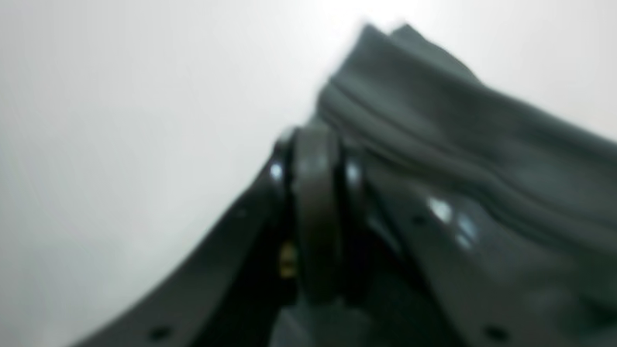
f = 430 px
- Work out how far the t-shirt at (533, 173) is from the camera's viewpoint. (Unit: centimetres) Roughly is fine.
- 15cm
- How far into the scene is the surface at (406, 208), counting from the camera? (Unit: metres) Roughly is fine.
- 0.09m
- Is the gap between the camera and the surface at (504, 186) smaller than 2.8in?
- nope
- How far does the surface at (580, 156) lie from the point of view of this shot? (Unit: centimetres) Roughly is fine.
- 15cm
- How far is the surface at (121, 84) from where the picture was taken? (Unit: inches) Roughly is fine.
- 8in
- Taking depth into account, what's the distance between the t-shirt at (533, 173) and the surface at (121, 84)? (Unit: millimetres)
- 189mm
